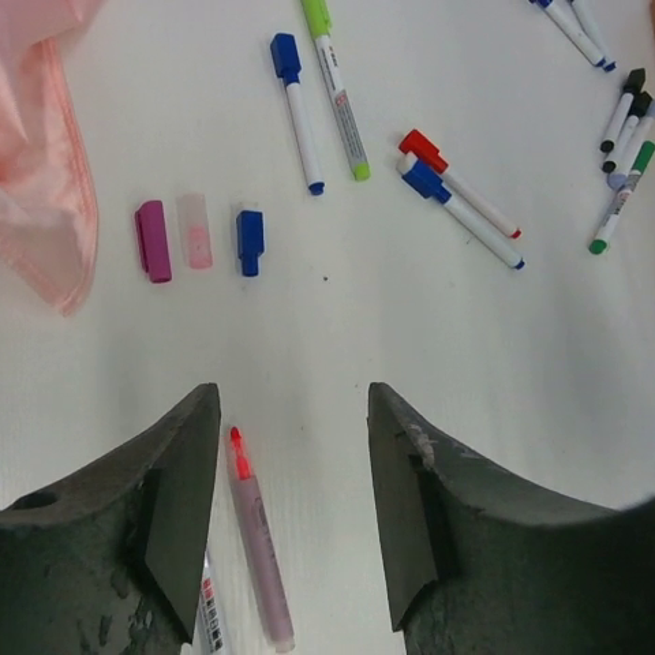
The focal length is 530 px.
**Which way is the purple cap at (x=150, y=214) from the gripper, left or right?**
Left

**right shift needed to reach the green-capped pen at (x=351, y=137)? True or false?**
True

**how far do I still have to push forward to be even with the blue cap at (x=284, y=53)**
0.256 m

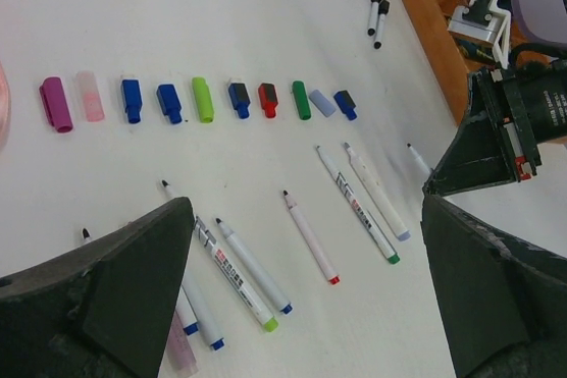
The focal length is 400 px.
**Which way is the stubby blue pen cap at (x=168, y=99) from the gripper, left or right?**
Left

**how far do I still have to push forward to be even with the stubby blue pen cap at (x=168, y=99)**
0.160 m

